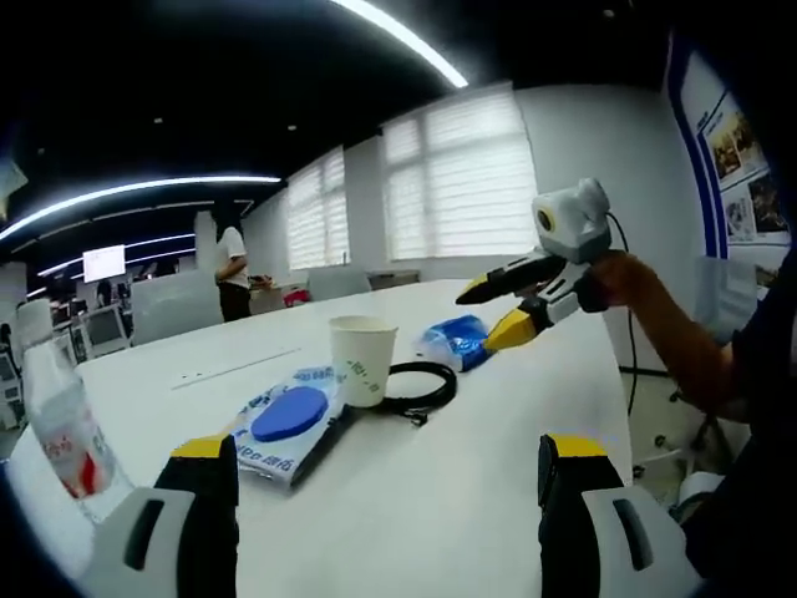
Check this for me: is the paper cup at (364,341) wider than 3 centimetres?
Yes.
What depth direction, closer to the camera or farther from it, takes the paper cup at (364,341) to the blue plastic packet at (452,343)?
Farther.
